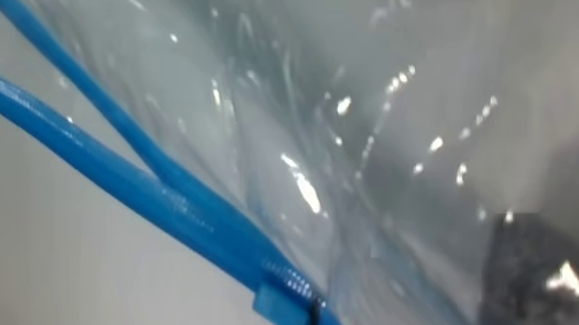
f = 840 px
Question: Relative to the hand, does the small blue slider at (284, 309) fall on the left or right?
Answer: right

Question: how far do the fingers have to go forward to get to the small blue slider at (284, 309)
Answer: 0.6 in

